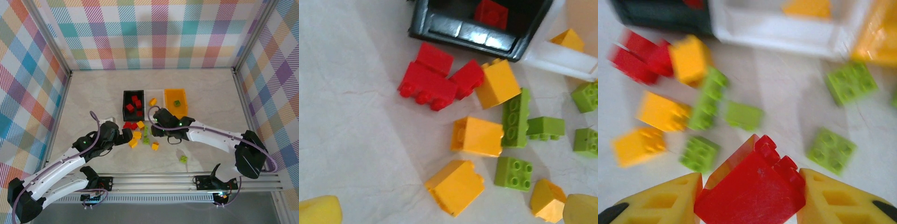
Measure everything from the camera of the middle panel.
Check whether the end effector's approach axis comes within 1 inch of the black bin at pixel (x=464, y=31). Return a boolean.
False
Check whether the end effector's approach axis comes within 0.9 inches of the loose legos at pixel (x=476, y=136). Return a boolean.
False
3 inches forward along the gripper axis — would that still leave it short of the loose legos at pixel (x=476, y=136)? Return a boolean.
True
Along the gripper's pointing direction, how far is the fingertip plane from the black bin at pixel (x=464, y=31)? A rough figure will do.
Roughly 0.16 meters
